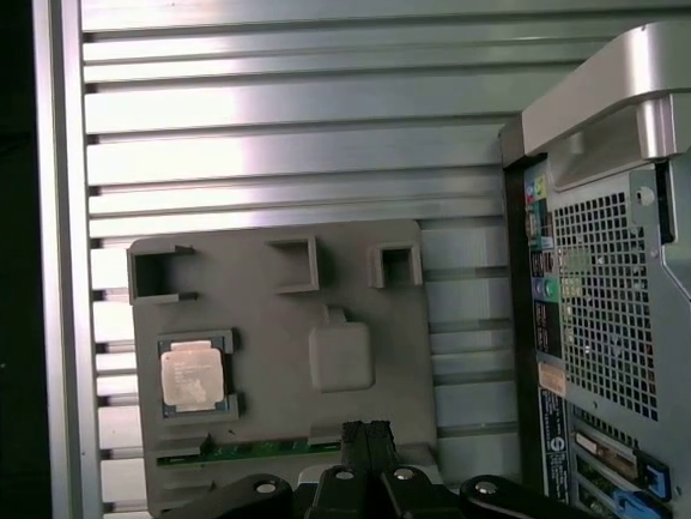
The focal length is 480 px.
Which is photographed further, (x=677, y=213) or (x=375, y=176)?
(x=375, y=176)

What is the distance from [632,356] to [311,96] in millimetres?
274

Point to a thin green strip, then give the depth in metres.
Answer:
(254, 448), 0.339 metres

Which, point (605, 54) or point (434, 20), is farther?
point (434, 20)

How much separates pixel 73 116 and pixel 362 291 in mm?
259

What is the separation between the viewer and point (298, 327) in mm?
354

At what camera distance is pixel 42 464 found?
1151 mm

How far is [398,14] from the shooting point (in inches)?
14.47

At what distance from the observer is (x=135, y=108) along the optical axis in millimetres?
360

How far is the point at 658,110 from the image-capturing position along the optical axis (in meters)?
0.21

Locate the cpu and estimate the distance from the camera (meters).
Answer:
[189, 375], 0.335 meters

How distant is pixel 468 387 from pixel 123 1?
400 mm

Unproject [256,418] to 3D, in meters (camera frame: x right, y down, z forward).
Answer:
(-0.066, 0.118, 0.351)

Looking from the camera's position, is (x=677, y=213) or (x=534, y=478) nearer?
(x=677, y=213)

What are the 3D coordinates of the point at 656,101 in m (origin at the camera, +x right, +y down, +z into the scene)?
(0.135, -0.069, 0.206)

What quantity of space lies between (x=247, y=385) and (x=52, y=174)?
0.719ft

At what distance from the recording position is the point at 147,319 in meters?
0.35

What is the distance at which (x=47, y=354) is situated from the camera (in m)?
0.35

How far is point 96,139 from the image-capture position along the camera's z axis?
0.36 m
